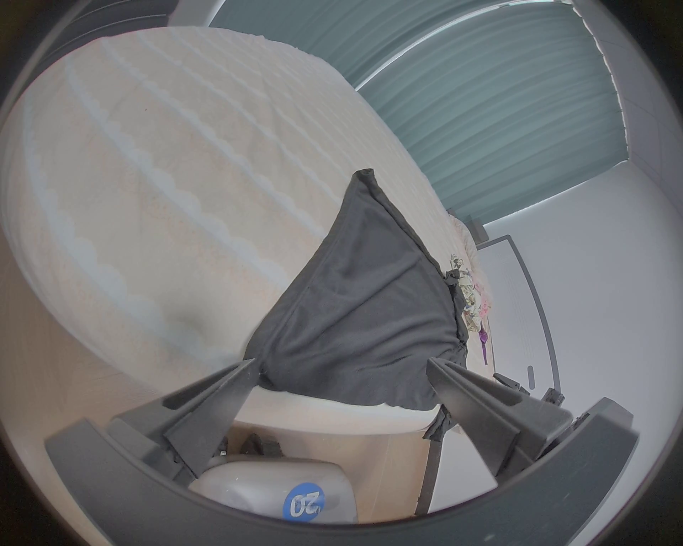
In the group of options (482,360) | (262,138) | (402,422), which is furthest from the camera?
(482,360)

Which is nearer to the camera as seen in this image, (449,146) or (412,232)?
(412,232)

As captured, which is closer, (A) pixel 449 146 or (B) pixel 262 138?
(B) pixel 262 138

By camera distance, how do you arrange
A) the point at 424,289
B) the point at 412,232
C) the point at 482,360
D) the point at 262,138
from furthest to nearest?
the point at 482,360, the point at 412,232, the point at 424,289, the point at 262,138

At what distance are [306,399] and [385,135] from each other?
3.351 ft

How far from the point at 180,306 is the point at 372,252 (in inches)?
8.85

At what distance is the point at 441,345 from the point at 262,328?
1.222ft

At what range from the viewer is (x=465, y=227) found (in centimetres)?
135.0

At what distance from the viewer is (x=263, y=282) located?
13.7 cm

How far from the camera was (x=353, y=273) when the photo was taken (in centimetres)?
20.5

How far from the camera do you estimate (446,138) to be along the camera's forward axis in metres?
1.18

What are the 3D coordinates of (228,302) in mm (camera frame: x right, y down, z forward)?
(-77, 20, 114)

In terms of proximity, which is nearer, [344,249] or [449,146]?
[344,249]

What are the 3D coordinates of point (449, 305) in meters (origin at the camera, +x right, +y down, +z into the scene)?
(0.311, 0.093, 0.476)

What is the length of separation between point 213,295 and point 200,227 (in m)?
0.05

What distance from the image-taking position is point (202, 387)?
0.185 feet

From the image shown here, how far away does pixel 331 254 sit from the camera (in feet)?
0.62

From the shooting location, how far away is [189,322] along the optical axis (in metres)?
0.09

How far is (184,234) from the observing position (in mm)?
103

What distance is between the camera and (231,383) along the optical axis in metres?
0.07

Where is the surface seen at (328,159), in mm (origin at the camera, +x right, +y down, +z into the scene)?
(-20, -186, 274)

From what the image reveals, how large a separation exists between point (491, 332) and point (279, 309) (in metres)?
1.55

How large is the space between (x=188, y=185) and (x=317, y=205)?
5.48 inches
